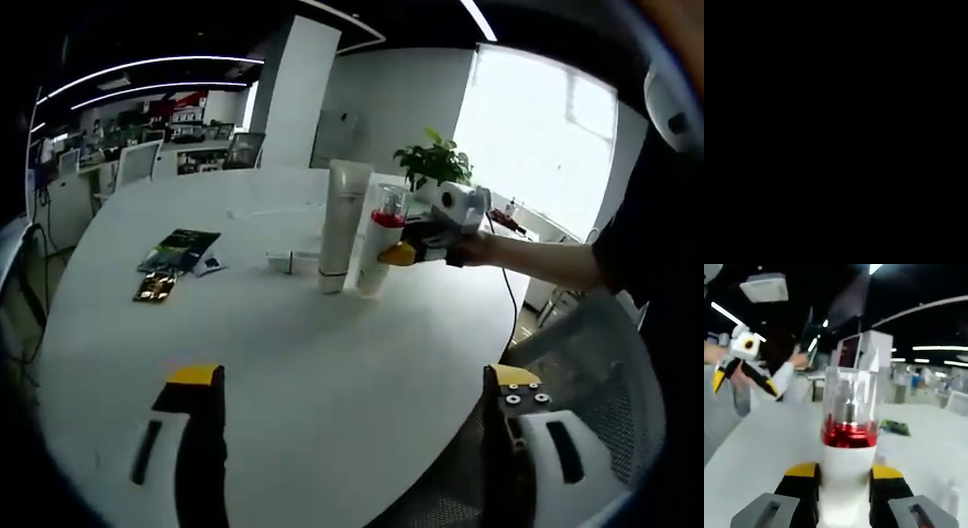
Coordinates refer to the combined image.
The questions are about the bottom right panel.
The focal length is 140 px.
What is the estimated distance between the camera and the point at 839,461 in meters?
0.08

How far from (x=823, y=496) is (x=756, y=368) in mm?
326

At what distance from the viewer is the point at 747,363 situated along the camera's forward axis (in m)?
0.29

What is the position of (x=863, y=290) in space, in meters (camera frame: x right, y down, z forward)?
(0.124, -0.532, 0.516)

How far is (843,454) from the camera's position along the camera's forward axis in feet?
0.26

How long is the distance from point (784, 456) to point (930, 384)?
3.21 m

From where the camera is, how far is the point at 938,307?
1.94 metres

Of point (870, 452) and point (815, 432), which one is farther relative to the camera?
point (815, 432)

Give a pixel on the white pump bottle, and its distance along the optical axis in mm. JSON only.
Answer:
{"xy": [848, 459], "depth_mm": 79}

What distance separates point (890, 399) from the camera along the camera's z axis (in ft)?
11.83

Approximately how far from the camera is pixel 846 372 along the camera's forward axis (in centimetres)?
8.2

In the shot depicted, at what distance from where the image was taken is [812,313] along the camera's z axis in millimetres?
1363

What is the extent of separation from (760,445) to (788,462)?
0.279 ft

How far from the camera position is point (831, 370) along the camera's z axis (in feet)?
0.28

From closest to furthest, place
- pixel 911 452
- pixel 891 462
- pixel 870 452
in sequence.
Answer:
1. pixel 870 452
2. pixel 891 462
3. pixel 911 452

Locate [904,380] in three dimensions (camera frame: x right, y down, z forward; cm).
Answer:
(165.9, -39.9, 301.6)

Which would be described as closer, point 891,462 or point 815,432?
point 891,462

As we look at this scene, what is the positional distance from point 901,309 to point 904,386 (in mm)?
2090
